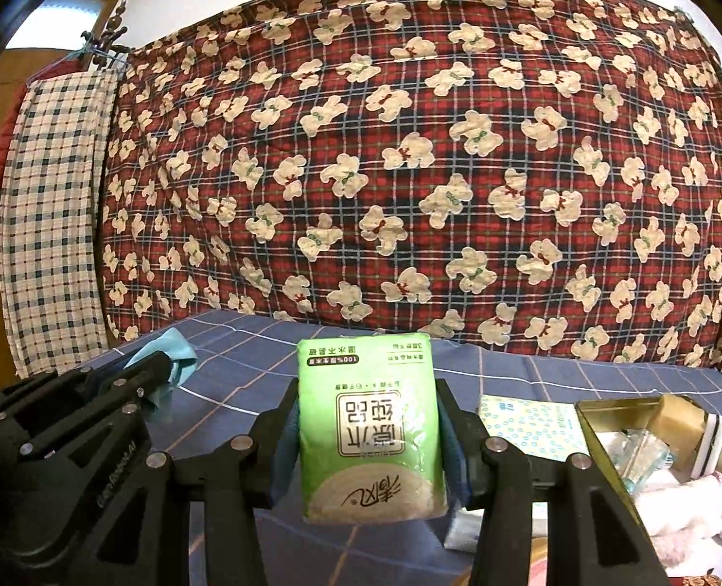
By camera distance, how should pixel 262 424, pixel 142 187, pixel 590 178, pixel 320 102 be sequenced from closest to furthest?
1. pixel 262 424
2. pixel 590 178
3. pixel 320 102
4. pixel 142 187

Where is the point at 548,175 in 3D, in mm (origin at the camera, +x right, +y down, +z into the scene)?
(276, -179, 355)

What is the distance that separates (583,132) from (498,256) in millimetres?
259

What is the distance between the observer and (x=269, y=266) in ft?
1.70

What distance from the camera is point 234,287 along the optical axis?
23.11 inches

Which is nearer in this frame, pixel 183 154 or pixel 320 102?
pixel 320 102

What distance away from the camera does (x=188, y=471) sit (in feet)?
0.20

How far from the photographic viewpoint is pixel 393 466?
80 mm

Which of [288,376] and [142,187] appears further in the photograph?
[142,187]

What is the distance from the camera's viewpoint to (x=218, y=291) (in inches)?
23.91

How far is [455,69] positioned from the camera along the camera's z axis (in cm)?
36.0

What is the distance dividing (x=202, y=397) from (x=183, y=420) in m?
0.04

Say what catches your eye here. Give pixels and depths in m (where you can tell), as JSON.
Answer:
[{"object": "red plaid bear-print blanket", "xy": [412, 168], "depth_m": 0.403}, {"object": "green tissue pack", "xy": [371, 421], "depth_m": 0.088}, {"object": "checked cloth", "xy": [47, 217]}, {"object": "dotted tissue pack", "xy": [529, 426], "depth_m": 0.178}, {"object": "gold tin", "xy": [602, 425], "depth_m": 0.205}]

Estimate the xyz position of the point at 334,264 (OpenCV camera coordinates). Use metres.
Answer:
(-0.043, -0.046, 0.477)

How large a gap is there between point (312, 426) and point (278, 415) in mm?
12

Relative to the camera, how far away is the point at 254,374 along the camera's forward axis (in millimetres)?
348

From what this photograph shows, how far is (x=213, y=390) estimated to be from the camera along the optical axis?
30.0 cm

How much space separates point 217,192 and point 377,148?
31.5 centimetres
